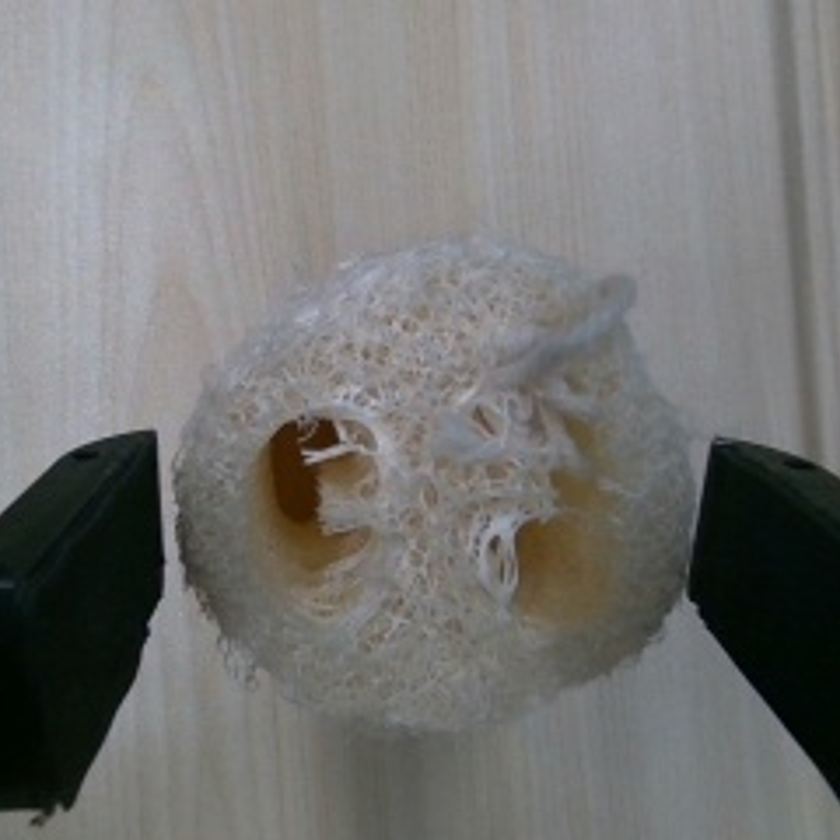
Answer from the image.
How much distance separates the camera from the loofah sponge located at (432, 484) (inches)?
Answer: 4 inches
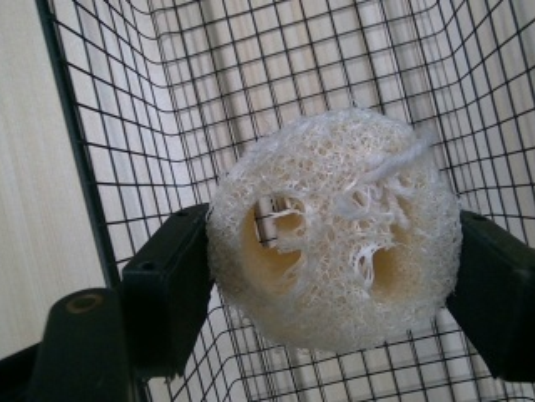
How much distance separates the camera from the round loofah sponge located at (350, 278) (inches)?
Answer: 3 inches
